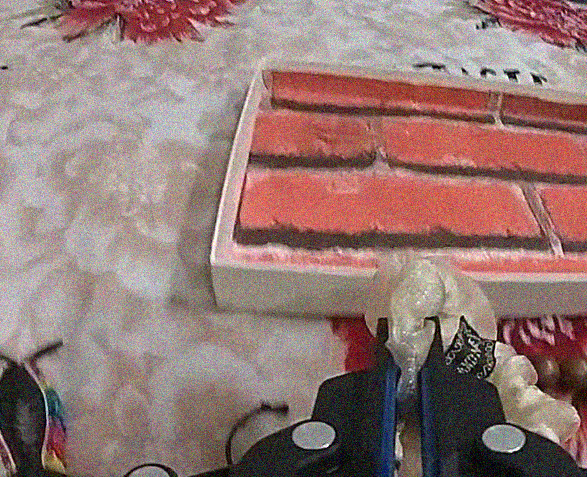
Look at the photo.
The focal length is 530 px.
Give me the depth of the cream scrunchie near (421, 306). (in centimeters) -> 12.4
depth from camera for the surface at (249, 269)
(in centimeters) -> 25.1
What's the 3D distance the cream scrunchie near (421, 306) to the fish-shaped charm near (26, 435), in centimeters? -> 18.5
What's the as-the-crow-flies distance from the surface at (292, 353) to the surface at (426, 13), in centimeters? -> 53.4
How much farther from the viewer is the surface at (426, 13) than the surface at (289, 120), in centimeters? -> 21.5
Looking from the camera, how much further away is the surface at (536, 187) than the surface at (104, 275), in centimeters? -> 7.2
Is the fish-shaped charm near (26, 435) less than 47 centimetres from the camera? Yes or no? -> Yes.
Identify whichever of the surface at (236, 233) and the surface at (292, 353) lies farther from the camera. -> surface at (236, 233)
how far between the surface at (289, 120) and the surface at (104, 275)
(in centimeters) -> 19.9
